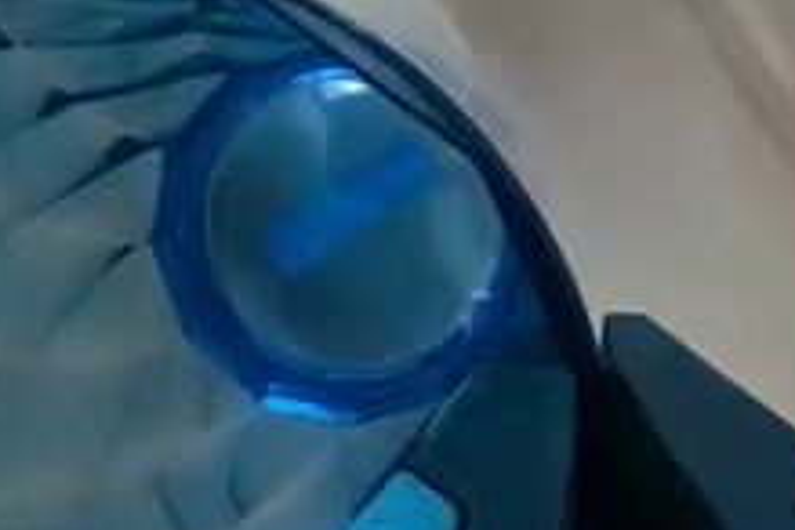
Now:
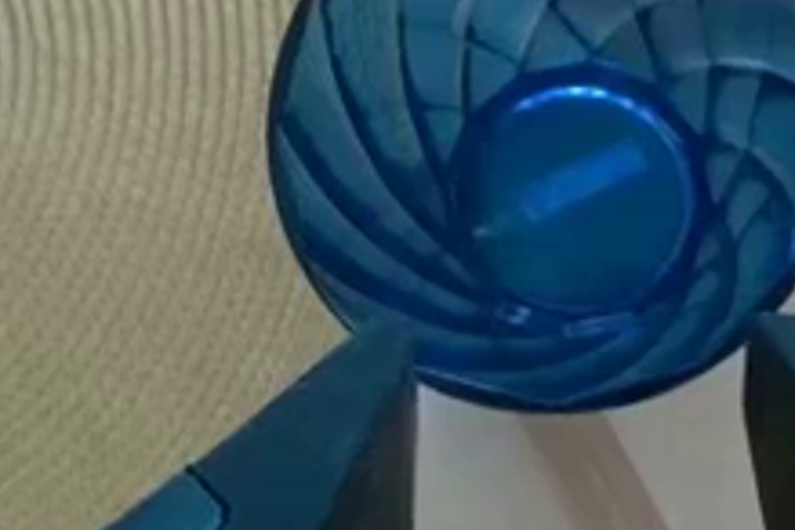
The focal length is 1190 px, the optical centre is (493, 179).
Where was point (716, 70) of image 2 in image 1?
moved
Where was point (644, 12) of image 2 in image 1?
moved
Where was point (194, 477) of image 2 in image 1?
on the gripper
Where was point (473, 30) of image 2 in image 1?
moved
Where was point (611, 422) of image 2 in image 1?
hidden
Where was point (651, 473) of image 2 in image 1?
out of view
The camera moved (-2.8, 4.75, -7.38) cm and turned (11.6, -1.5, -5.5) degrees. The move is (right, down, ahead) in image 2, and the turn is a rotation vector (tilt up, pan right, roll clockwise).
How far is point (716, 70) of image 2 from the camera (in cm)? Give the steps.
In image 1: it moved, so can't triangulate
Depth ≈ 18.8 cm
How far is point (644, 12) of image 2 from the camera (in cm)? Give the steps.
In image 1: it moved, so can't triangulate
Depth ≈ 19.3 cm
